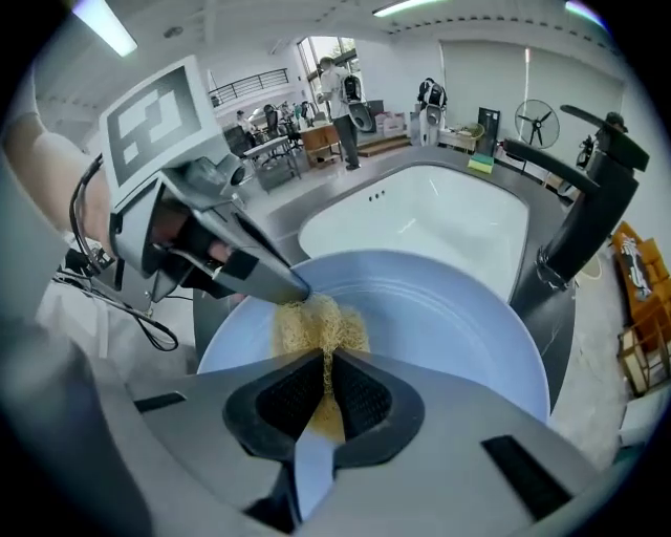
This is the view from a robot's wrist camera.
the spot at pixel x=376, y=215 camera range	0.34 m.
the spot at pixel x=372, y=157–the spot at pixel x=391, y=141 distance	1.03 m.
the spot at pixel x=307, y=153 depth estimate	2.46 m.
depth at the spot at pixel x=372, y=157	2.60 m.
